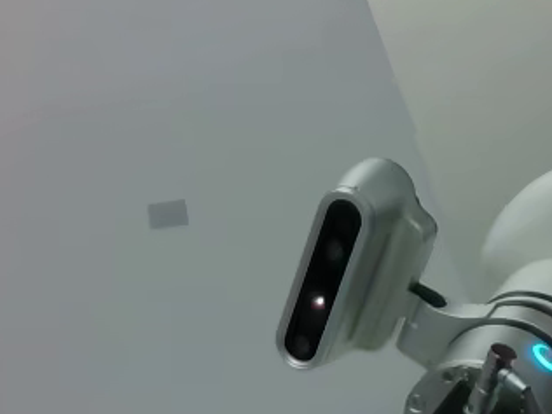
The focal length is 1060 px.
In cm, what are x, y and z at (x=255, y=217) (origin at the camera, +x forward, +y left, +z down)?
(82.8, 1.6, 0.8)

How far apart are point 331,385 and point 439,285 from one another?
0.387 ft

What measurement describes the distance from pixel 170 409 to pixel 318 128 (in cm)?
25.9

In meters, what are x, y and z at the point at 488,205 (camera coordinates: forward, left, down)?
(2.480, -0.492, -0.003)

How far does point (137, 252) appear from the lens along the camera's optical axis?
0.84m

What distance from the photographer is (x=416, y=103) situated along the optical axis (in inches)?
96.03

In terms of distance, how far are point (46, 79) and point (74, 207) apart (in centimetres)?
9.9

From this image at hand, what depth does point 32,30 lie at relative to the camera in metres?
0.81

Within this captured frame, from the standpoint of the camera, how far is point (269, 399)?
85.3cm

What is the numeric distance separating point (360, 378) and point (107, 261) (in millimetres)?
223

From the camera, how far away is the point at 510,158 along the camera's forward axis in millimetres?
2454

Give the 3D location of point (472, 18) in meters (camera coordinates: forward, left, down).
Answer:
(2.392, -0.433, -0.415)

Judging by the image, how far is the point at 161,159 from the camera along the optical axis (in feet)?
2.70

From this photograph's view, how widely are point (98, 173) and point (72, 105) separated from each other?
55 millimetres

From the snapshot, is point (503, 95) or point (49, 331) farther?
point (503, 95)

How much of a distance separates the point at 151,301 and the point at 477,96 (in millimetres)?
1710

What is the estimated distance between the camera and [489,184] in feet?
8.10

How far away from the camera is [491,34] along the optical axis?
7.868 feet

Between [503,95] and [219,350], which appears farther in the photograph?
[503,95]

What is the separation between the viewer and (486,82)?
2422 mm
